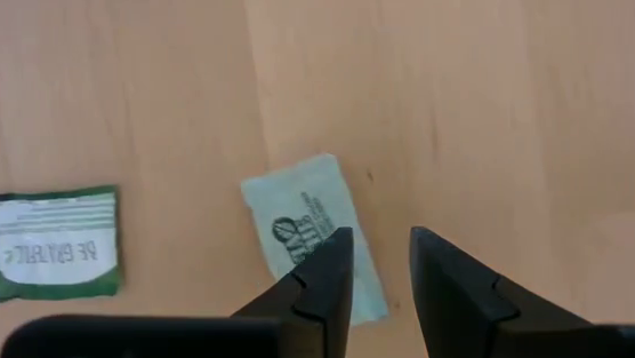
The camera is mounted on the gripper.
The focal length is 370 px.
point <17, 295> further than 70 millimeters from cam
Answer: Yes.
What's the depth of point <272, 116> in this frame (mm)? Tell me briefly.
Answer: The range from the camera to point <272, 116> is 132 millimeters.
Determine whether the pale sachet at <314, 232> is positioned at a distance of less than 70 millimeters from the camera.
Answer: No.
